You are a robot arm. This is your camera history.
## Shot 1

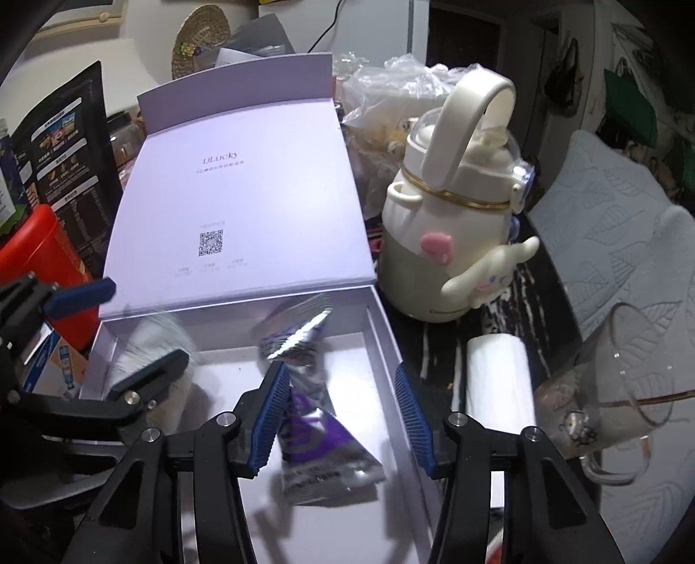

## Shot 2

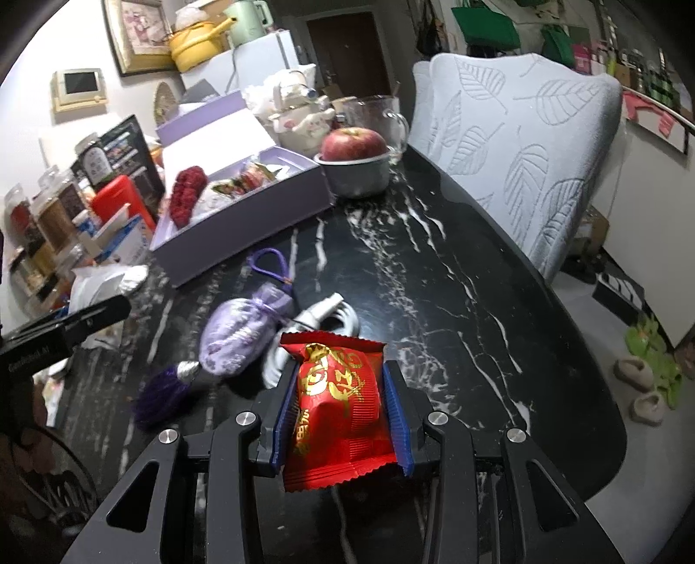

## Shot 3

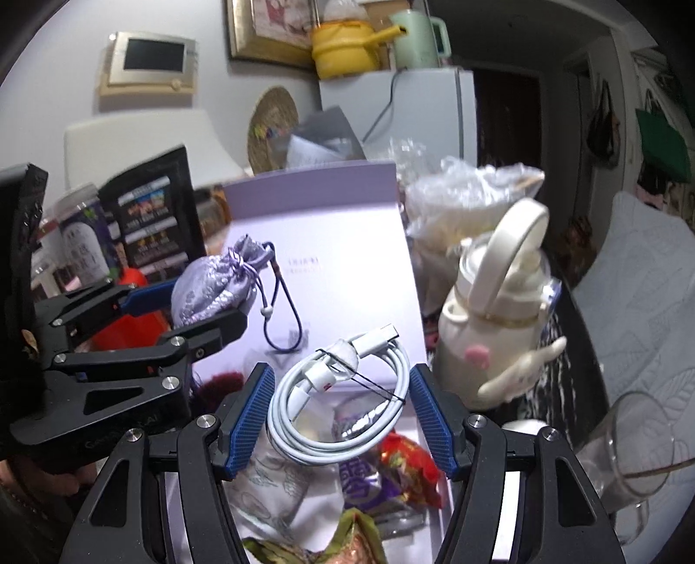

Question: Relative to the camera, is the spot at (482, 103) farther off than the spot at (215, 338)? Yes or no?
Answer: yes

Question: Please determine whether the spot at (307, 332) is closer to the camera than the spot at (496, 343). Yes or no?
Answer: no

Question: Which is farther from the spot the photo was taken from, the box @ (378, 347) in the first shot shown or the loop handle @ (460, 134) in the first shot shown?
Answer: box

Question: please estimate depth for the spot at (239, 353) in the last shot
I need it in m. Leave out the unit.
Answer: 0.237

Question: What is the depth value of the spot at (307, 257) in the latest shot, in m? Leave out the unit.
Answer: 0.288

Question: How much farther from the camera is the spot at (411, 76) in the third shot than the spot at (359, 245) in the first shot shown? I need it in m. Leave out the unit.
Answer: 0.408

